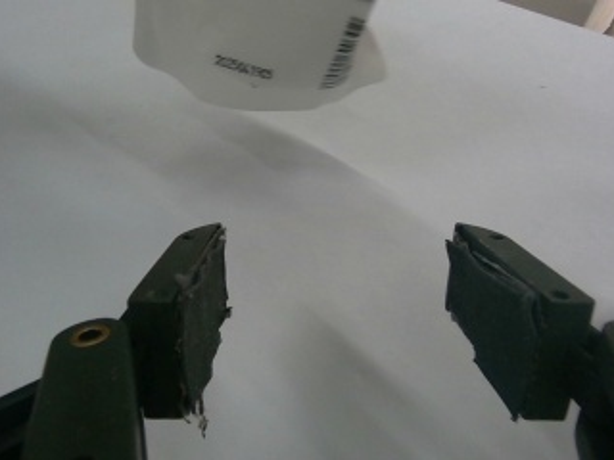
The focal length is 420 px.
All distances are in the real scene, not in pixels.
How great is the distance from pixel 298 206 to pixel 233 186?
0.102 feet

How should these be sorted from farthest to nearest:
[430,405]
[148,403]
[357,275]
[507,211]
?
[507,211]
[357,275]
[430,405]
[148,403]

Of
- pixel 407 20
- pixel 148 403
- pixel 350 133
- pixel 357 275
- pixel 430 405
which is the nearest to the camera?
pixel 148 403

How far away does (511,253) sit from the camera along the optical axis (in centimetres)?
8.5

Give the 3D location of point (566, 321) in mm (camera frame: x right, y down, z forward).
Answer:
(42, 15, 68)

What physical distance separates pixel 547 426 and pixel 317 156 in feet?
0.47

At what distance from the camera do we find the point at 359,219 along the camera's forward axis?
0.586 feet

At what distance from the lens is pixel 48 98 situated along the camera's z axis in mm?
224

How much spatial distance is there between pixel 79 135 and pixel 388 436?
0.19 metres

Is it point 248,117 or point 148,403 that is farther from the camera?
point 248,117

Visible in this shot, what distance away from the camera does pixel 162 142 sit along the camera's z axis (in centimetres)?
20.5

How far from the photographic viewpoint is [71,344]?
6.5cm

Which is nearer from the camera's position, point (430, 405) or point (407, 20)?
point (430, 405)

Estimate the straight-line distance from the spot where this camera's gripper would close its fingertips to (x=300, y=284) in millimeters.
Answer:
45

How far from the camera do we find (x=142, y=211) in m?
0.17

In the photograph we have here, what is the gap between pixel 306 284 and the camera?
155mm

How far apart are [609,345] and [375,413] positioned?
0.251 feet

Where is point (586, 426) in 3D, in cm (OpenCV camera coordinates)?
(4.2, 3.0, 6.3)

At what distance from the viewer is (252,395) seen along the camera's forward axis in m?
0.13

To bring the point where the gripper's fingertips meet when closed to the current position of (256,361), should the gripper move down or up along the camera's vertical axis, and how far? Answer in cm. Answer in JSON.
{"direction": "down", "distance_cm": 3.6}

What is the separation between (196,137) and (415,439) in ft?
0.54

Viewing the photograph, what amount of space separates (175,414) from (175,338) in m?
0.01

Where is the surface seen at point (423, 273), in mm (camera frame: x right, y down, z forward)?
(45, 17, 162)

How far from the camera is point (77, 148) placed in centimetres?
19.8

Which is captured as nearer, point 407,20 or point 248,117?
point 248,117

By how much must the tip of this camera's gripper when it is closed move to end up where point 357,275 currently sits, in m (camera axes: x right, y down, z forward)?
(0.012, 0.011, 0.046)

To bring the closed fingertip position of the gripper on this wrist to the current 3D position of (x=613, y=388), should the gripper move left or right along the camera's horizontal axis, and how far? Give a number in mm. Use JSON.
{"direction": "right", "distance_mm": 35}
